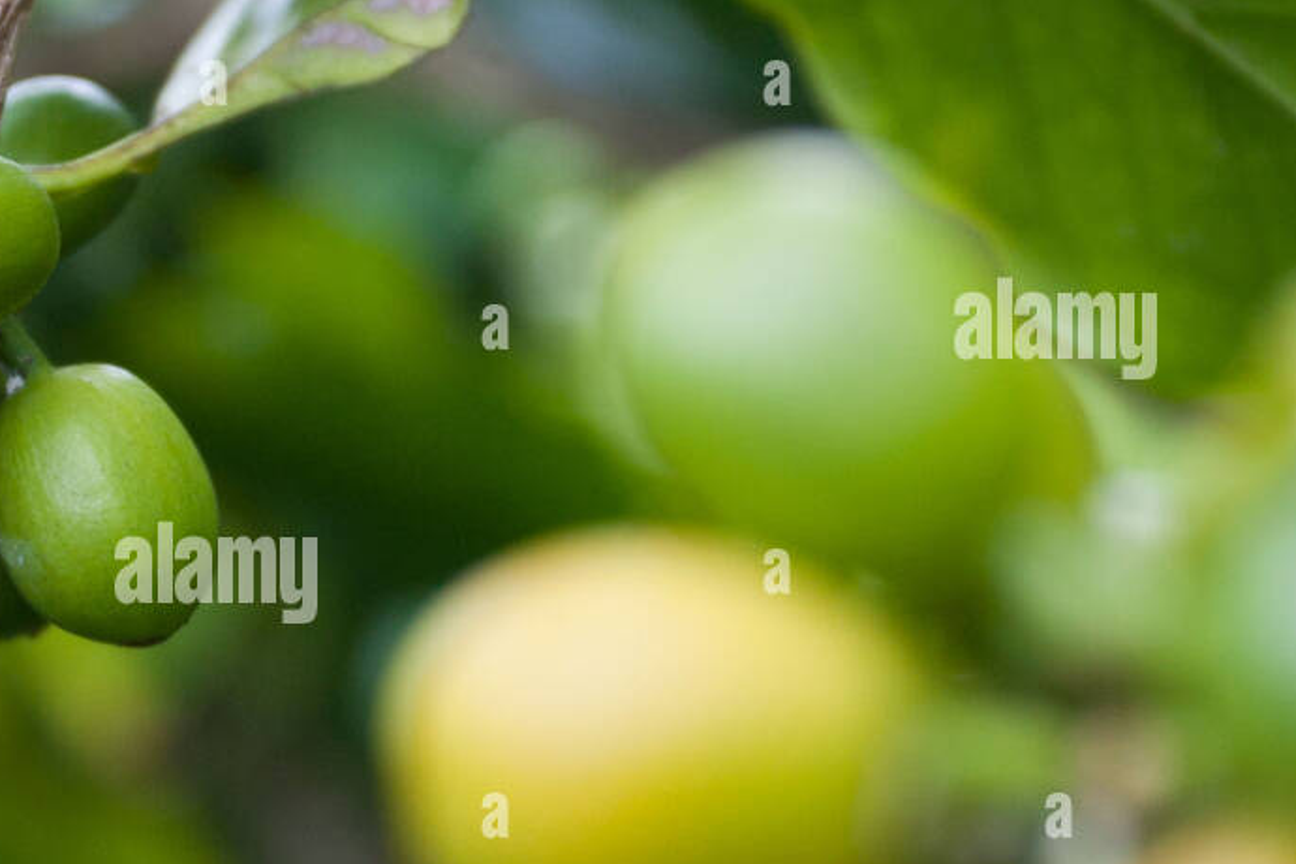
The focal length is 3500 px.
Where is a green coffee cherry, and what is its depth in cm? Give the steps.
Pixel: (94, 500)
Edges: (68, 367), (124, 645)
Apparent size = sqrt((124 - 68)^2 + (645 - 367)^2) = 284 px
Actual size ≈ 1.3 cm
Depth = focal length * actual size / apparent size = 3500 * 1.3 / 284 = 16.0 cm
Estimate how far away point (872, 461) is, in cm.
13.0
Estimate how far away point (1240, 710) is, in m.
0.113
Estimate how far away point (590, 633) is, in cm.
13.3
